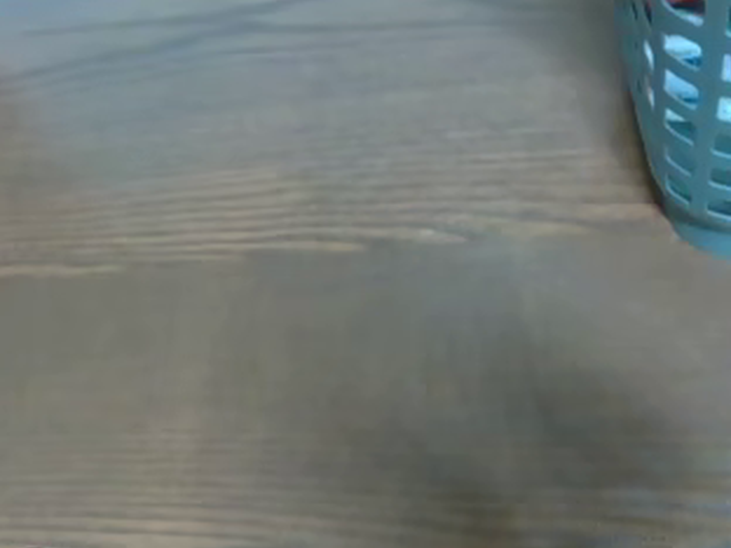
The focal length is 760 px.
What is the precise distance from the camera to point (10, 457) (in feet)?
1.432

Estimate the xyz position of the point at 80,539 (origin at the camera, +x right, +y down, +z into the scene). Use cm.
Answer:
(-14.5, 13.7, 39.5)

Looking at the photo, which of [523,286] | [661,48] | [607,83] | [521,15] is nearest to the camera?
[661,48]

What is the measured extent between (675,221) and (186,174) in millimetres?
329

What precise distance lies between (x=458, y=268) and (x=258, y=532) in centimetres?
18.4

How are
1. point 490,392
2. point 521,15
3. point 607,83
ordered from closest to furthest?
1. point 490,392
2. point 607,83
3. point 521,15

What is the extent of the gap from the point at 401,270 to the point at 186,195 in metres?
0.173

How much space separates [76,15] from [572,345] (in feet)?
1.811

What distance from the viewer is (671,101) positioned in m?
0.335

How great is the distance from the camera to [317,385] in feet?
1.375

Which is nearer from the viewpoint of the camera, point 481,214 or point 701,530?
point 701,530

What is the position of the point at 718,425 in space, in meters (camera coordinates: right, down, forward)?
(0.172, 0.073, 0.352)

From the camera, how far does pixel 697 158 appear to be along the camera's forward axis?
34.4 centimetres

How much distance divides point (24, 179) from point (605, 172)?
1.362 feet

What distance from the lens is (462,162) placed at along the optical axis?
1.631 feet

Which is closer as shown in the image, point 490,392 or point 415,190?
point 490,392

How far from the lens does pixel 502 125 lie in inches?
20.05

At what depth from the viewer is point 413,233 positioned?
47.0 centimetres

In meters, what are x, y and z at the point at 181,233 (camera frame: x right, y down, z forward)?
(-0.119, -0.026, 0.515)

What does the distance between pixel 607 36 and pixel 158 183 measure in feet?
1.098

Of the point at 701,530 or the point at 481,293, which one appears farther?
the point at 481,293

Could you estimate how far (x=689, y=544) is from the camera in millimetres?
322

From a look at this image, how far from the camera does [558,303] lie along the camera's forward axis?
1.362 ft
